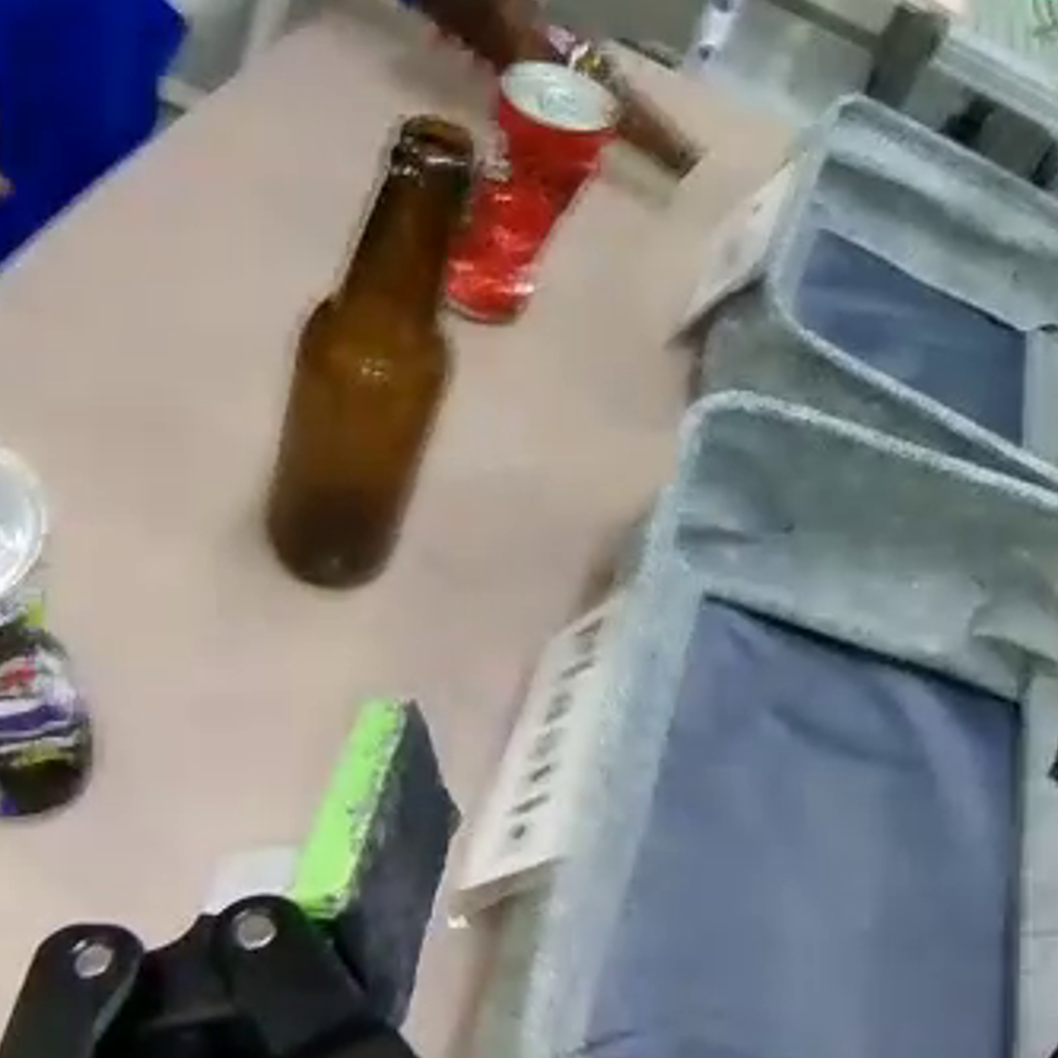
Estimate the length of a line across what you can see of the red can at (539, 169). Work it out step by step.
Real span ≈ 12.8 cm
Endpoints: (499, 322), (567, 67)
Span in the image = √((567 - 499)² + (322 - 67)²) = 264 px
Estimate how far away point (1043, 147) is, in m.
2.14
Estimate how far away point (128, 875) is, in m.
0.32
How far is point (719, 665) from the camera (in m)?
0.47
